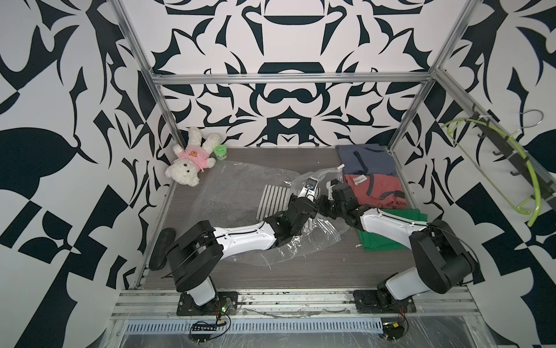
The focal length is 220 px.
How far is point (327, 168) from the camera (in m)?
0.963
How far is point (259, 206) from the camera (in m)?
0.981
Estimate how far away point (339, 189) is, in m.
0.724
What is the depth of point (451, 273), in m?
0.444
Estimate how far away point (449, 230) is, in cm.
47.7
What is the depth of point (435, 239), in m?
0.506
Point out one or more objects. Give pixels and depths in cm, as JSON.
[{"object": "blue tank top", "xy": [363, 158], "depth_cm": 114.9}]
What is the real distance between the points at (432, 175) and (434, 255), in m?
0.631
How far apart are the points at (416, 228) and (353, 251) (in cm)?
41.4
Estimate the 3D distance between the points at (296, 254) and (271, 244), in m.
0.230
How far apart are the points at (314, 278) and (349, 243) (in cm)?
20.2
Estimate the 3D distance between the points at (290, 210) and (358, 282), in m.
0.438
